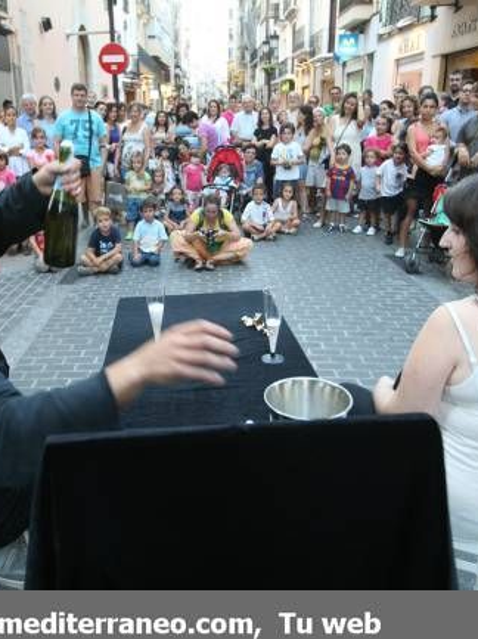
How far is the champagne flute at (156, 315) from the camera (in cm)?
280.3
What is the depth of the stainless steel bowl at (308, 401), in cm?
206.1
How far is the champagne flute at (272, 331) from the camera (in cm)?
271.3
